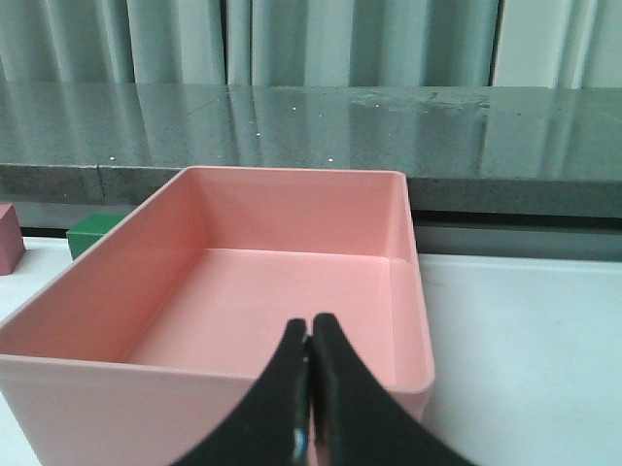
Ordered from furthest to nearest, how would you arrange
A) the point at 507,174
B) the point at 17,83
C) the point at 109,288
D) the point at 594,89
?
the point at 17,83 → the point at 594,89 → the point at 507,174 → the point at 109,288

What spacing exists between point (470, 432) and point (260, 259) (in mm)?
285

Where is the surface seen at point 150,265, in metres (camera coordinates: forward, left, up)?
(0.436, 0.143, -0.040)

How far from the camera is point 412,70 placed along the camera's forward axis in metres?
1.106

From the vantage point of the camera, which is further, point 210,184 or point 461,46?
point 461,46

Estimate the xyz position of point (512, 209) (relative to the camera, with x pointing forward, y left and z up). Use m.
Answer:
(0.520, -0.221, 0.014)

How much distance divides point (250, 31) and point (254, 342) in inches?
34.59

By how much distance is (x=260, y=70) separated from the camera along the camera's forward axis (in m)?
1.123

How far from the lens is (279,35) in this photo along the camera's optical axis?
111.1 cm

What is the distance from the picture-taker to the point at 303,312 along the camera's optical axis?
44.5cm

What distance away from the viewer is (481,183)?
51.2 cm

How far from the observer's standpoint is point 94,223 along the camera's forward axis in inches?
20.77

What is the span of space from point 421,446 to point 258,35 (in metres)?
1.128

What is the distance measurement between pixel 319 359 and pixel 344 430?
2.2 cm

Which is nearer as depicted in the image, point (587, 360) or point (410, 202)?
point (587, 360)

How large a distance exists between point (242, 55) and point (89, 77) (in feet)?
1.340

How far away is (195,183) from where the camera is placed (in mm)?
534

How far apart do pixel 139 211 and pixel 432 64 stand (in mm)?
885

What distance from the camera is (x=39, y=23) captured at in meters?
1.178

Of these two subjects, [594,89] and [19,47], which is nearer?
[594,89]

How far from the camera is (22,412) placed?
26.7 cm

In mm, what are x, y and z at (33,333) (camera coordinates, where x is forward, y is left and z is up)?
(294, 167, -68)

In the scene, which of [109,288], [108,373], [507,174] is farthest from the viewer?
[507,174]
